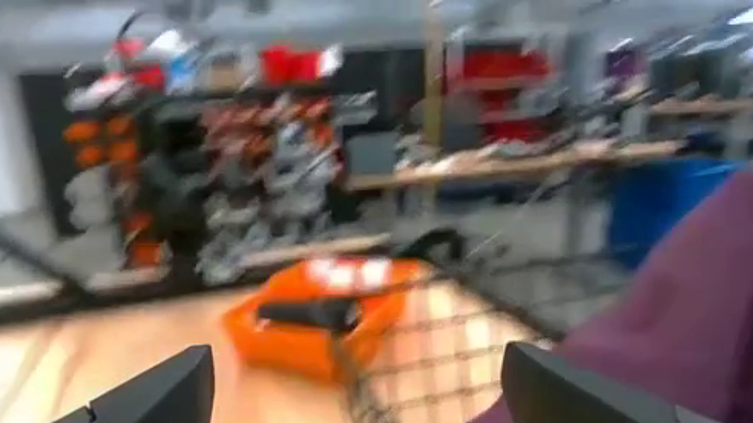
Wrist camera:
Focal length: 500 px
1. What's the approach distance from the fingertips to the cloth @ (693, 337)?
Estimated 0.095 m.
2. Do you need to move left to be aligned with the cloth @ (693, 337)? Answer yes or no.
No.
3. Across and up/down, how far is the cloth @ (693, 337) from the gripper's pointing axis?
You'd move 0.156 m right and 0.043 m down.
